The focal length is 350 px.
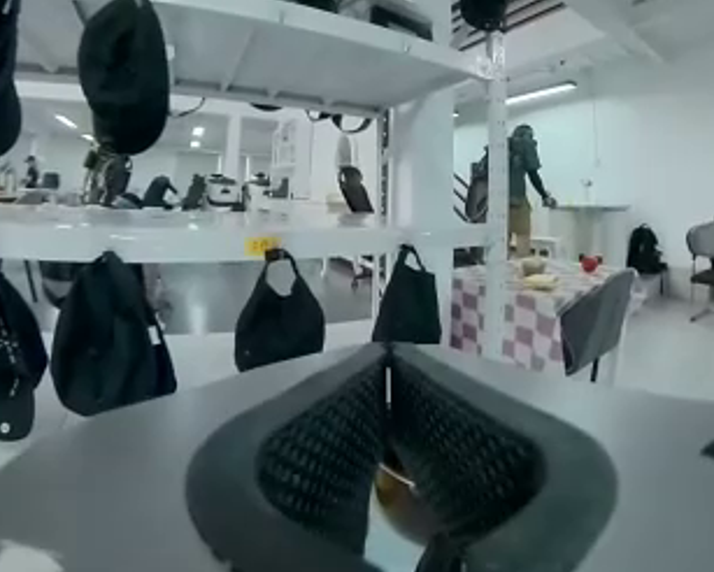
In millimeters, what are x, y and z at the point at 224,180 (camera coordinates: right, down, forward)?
(-2208, -1640, 5437)

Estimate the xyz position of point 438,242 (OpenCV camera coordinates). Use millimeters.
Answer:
(177, -89, 755)

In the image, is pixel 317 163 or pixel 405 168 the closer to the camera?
pixel 405 168

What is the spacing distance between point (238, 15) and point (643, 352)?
3.154 metres

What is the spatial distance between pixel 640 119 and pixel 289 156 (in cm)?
480.8

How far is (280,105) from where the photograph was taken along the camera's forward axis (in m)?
1.093

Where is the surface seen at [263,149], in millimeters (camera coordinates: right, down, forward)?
(-1626, -2240, 5584)

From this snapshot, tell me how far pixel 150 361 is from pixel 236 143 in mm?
5651

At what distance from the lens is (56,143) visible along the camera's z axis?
3.797 meters

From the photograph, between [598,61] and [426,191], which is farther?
[598,61]

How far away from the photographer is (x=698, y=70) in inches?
92.54

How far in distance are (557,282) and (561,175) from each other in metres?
3.612

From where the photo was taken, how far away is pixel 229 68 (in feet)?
2.636

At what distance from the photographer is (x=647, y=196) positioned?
3.235m

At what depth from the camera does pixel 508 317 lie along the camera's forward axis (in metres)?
1.266

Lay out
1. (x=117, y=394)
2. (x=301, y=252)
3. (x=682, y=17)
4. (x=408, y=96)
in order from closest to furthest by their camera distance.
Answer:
(x=117, y=394), (x=301, y=252), (x=408, y=96), (x=682, y=17)

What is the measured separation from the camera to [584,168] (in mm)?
3759

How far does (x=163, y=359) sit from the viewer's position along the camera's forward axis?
528 mm

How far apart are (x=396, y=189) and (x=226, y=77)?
0.741m

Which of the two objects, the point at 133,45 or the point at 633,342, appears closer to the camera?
the point at 133,45

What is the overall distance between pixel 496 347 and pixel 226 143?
5581 mm

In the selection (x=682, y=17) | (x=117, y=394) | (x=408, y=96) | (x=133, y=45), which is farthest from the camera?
(x=682, y=17)

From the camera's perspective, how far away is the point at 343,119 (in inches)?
49.43
